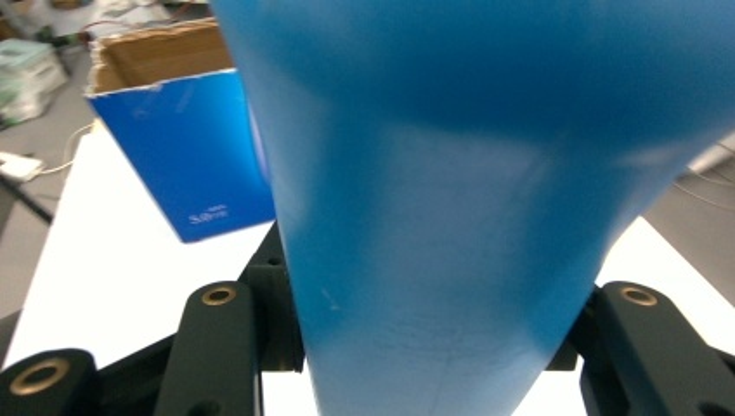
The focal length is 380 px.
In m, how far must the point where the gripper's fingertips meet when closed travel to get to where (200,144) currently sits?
0.23

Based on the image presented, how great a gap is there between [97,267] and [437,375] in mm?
389

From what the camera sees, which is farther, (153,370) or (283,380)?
(283,380)

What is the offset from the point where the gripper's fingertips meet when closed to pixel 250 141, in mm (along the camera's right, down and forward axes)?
(-102, -60, 190)

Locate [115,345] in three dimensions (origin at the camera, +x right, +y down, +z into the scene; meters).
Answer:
(-0.204, 0.112, 0.303)

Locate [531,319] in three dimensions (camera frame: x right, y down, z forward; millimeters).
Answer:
(27, 18, 61)

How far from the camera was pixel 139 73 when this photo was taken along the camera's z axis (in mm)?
327

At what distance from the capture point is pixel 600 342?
0.07m

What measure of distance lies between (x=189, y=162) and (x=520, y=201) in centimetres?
30.3

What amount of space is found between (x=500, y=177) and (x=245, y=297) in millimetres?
52

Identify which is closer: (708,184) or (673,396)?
(673,396)

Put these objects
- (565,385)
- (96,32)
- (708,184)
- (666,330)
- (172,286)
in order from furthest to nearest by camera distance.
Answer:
(96,32)
(708,184)
(172,286)
(565,385)
(666,330)

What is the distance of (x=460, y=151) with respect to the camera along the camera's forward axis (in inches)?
1.53

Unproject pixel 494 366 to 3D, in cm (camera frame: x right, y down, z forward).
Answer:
(2.4, 3.0, 7.0)

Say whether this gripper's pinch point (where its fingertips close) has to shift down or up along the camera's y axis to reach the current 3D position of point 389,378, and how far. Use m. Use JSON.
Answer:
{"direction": "down", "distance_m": 0.027}

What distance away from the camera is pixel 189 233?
35.4 centimetres

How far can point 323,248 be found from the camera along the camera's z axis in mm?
55

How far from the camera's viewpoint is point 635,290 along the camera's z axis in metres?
0.07

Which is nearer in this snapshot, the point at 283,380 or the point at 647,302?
the point at 647,302

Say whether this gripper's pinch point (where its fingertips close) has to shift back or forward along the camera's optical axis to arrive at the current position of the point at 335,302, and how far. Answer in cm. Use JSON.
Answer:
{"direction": "back", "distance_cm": 5.0}

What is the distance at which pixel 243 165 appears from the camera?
1.044 ft

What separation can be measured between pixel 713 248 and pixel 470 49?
1492mm

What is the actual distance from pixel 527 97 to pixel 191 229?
0.36m

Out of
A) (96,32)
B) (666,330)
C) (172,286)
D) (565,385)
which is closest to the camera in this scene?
(666,330)

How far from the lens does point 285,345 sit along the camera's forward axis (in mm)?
79

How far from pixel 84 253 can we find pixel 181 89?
0.23m

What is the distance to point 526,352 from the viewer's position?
6.9 cm
